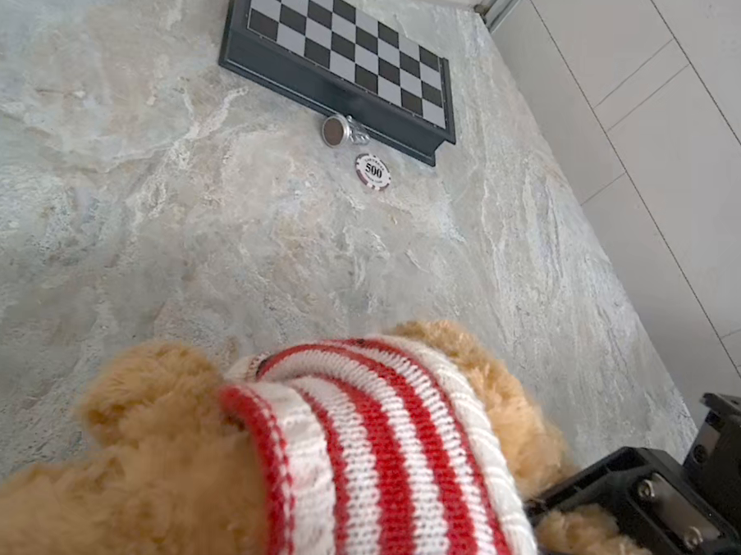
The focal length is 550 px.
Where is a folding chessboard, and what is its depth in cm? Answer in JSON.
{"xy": [303, 43], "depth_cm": 52.2}
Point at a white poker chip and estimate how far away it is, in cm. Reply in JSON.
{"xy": [373, 172], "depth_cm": 55.4}
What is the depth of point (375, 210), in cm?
53.7
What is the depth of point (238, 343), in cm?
40.8
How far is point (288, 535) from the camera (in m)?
0.109
